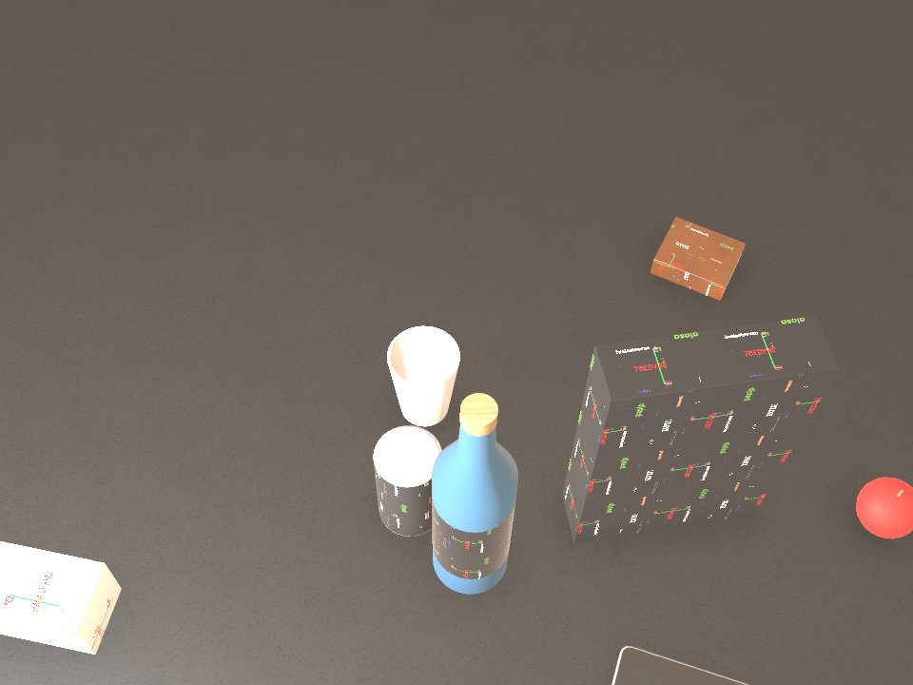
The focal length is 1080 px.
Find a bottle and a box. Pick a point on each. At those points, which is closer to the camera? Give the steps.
Bottle: at (473, 501), depth ≈ 92.0 cm
Box: at (697, 258), depth ≈ 128.9 cm
Depths: 92.0 < 128.9
Closer: bottle
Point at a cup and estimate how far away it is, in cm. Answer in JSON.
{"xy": [423, 365], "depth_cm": 118.6}
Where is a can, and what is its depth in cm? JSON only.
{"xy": [405, 479], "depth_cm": 101.7}
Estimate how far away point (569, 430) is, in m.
1.188
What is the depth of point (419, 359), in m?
1.176
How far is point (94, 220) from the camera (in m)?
1.345
